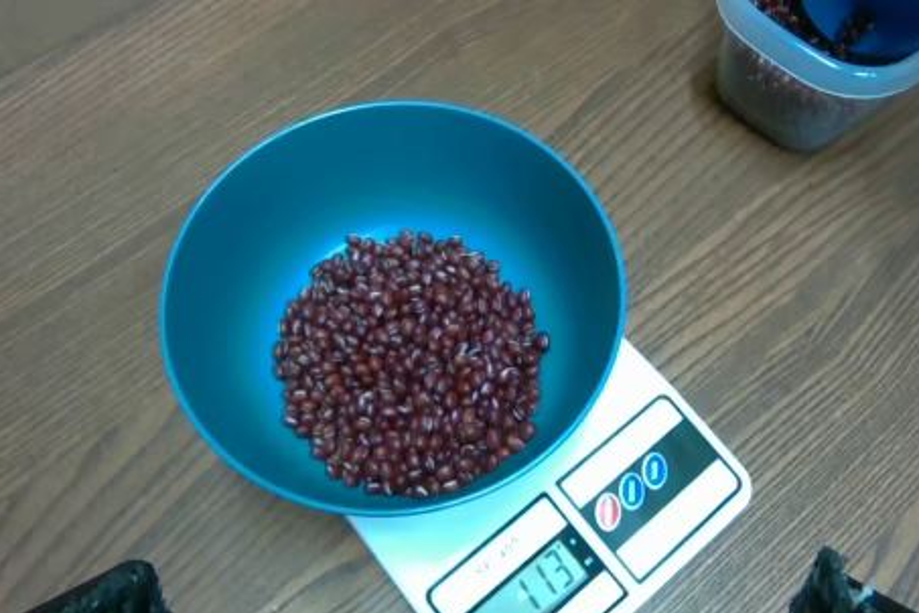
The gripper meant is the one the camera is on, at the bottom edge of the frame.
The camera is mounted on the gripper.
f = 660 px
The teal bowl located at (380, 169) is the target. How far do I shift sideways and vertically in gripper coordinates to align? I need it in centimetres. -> 4.7 cm left, then 2.3 cm up.
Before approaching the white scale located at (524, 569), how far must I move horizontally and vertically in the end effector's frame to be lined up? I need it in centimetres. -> 1.5 cm right, then 12.7 cm down.
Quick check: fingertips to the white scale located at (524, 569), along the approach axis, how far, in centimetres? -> Around 14.1 cm.
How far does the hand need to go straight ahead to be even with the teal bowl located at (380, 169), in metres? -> Around 0.226 m.
